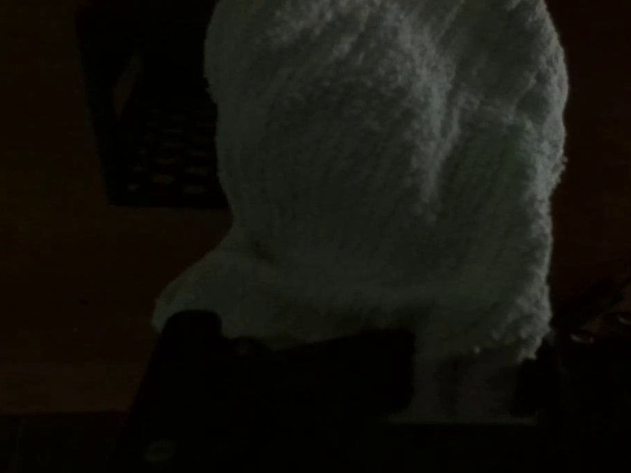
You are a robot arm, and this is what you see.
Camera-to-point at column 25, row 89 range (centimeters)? Roughly 31.2 centimeters from the viewpoint.
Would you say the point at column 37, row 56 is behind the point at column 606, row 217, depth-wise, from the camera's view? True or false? False.
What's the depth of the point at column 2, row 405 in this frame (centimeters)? It's roughly 48.7 centimeters from the lens.
